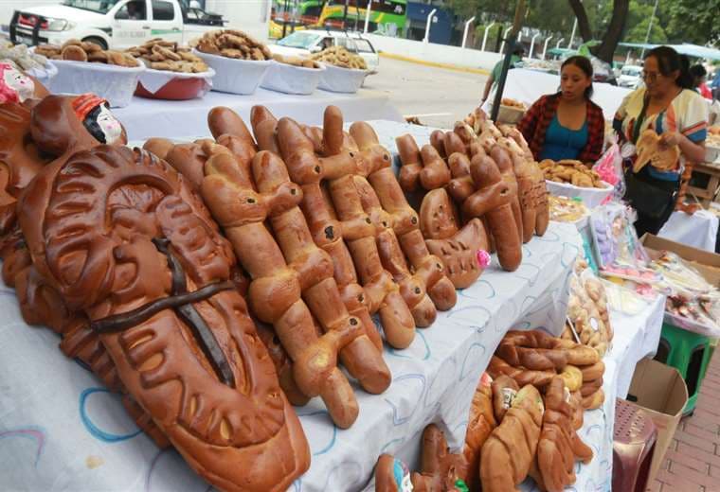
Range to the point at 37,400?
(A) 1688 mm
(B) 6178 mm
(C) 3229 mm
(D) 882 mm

(A) 1688 mm

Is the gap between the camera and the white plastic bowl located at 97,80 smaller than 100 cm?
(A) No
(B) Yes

(A) No

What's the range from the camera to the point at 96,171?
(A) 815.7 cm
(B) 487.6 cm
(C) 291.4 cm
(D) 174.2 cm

(D) 174.2 cm

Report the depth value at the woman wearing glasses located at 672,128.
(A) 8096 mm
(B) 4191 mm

(B) 4191 mm

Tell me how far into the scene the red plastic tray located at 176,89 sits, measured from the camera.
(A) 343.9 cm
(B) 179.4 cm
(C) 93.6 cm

(A) 343.9 cm

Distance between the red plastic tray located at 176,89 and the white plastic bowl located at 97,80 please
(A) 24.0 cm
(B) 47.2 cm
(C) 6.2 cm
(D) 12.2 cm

(B) 47.2 cm

